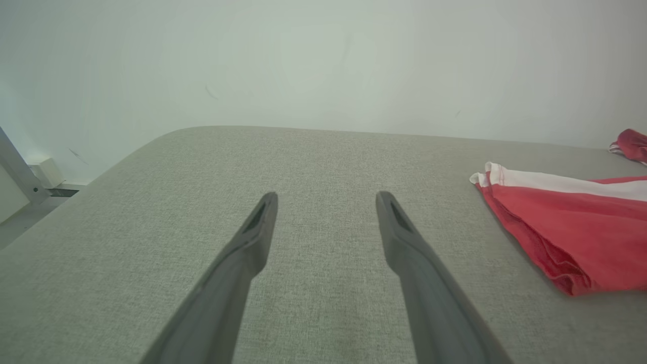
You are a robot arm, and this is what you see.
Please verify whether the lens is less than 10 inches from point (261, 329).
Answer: Yes
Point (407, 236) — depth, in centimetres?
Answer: It's 8.2 centimetres away.
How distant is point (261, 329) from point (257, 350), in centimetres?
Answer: Best guess: 1.2 centimetres.
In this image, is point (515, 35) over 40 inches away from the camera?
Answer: No
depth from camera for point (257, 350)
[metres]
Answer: About 0.153 metres.
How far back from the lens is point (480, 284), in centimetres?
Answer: The depth is 18.5 centimetres.
